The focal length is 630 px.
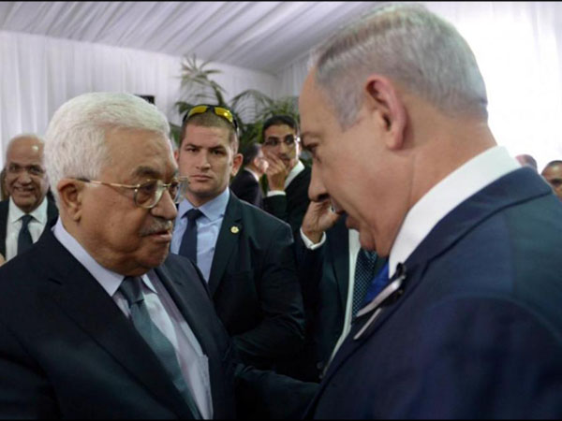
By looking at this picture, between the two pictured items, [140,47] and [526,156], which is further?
[140,47]

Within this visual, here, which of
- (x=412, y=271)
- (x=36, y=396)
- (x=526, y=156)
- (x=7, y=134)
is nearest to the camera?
(x=412, y=271)

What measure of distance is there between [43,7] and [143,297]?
5.52 m

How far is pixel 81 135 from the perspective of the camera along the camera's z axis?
1.34 metres

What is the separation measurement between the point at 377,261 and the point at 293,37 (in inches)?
253

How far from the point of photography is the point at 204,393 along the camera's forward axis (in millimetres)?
1386

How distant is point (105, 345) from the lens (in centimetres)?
120

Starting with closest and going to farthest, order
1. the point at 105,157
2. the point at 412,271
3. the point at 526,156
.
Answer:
1. the point at 412,271
2. the point at 105,157
3. the point at 526,156

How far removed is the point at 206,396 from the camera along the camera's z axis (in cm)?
139

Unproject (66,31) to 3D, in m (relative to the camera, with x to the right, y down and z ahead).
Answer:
(-2.29, -1.92, 6.76)

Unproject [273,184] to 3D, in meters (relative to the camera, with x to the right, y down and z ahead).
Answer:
(-0.04, -0.13, 3.16)

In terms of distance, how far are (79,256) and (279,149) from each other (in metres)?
2.19

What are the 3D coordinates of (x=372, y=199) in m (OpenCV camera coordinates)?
(0.15, -0.02, 1.04)

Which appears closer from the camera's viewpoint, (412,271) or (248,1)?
(412,271)

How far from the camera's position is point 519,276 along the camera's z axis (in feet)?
2.58

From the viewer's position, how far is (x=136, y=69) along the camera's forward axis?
7698 millimetres

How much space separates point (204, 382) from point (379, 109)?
0.75 metres

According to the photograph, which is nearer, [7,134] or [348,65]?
[348,65]

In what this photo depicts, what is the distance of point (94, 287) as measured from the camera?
127 cm

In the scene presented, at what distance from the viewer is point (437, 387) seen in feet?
2.49

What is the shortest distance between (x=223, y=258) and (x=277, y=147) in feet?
4.59

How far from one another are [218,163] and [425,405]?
1.74 m

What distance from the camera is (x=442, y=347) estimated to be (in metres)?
0.77
